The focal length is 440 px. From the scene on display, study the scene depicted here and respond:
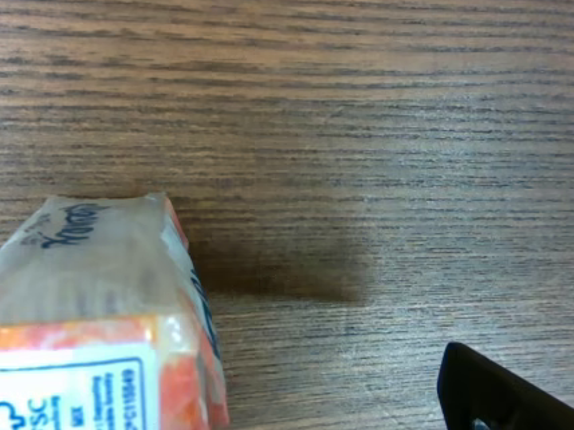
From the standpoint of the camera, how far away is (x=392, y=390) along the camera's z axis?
12.3cm

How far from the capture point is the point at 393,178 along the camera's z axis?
0.343ft

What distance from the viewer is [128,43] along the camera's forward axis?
8.1 centimetres

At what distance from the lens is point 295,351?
0.111 metres

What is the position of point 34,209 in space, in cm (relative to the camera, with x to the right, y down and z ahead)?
(-5.2, -0.1, 8.4)

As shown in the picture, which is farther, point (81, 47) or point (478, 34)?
point (478, 34)

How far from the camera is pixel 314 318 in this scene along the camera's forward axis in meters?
0.110

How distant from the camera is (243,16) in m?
0.085

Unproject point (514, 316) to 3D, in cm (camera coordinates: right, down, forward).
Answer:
(6.3, 2.8, 12.8)

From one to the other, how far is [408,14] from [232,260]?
2.61 inches

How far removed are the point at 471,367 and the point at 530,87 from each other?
0.068 meters

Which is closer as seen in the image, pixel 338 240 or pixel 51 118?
pixel 51 118

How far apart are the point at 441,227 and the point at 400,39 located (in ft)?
0.153

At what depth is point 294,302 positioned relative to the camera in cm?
10.7

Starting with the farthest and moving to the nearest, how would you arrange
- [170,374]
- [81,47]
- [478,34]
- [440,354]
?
[440,354] > [478,34] > [81,47] > [170,374]

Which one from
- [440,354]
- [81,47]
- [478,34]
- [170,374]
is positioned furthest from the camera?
[440,354]

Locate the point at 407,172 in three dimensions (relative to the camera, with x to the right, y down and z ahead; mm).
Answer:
(28, -10, 105)

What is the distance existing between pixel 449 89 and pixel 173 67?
6.3 centimetres

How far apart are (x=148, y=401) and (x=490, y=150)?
100 millimetres

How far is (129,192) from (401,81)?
64 mm

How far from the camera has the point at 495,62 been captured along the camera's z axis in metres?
0.104

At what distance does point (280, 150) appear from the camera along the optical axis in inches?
3.75
